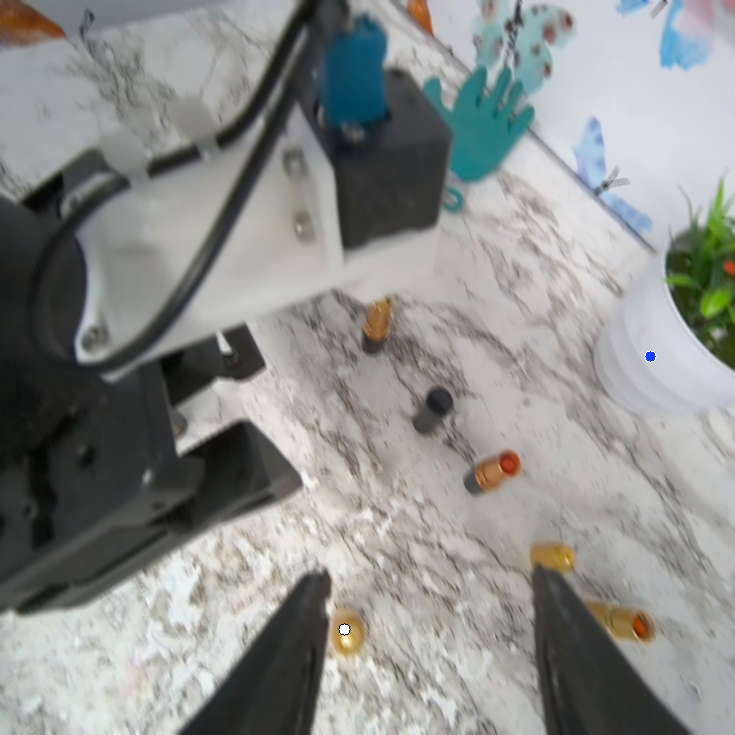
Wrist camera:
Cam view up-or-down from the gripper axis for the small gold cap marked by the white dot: Down.
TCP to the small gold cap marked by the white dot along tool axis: 3.3 inches.
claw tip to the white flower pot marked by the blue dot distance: 10.9 inches.
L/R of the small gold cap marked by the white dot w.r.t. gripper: Left.
